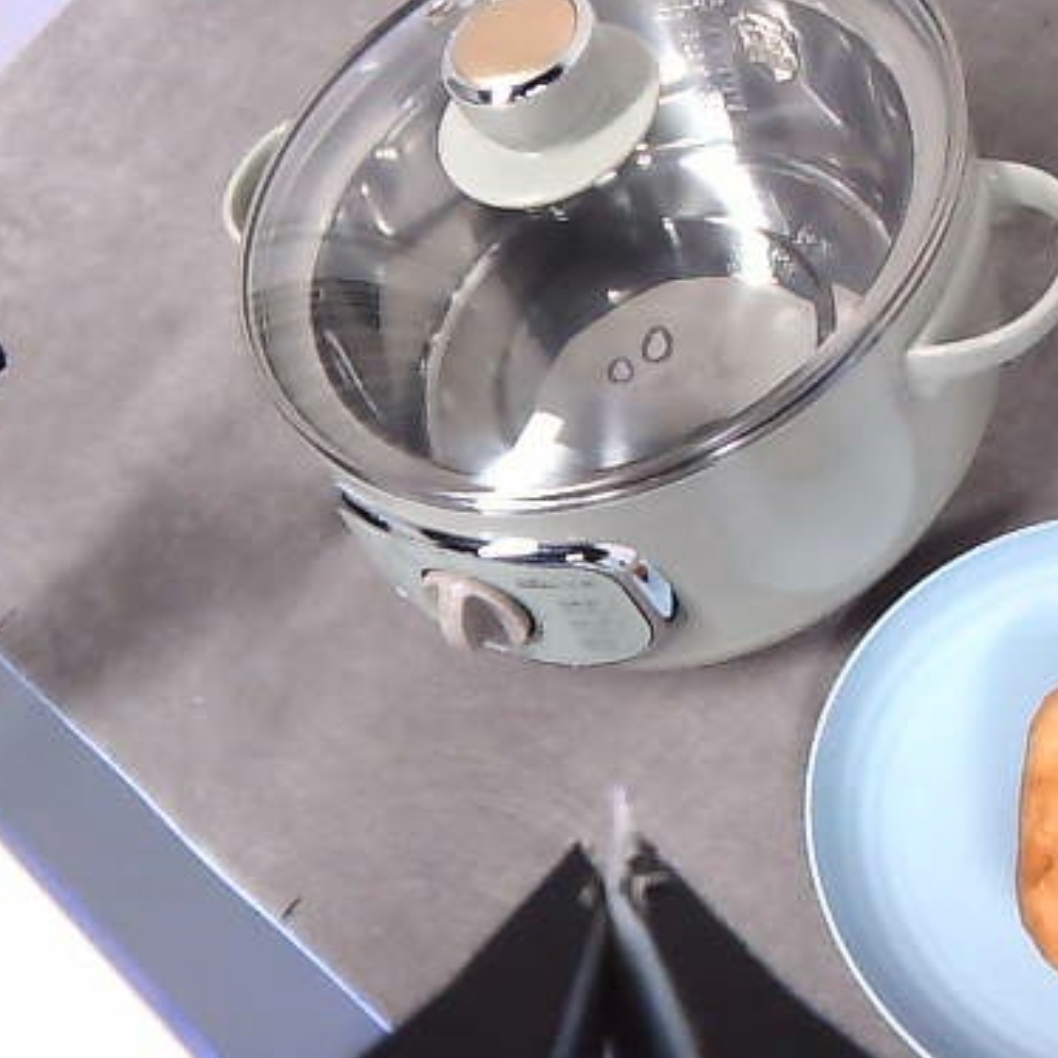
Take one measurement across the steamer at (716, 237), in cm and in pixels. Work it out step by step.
Real size ≈ 23.0 cm
Edges: (340, 510), (961, 60)
Size in pixels = √((961 - 340)² + (510 - 60)²) = 767 px
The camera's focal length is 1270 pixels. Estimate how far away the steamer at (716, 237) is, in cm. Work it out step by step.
Depth = focal length × real size / size in pixels = 1270 × 23.0 / 767 = 38.1 cm
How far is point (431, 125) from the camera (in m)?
0.440
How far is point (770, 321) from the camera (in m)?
0.502
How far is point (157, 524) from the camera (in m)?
0.584
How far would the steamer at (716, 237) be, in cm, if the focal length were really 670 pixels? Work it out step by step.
Depth = focal length × real size / size in pixels = 670 × 23.0 / 767 = 20.1 cm
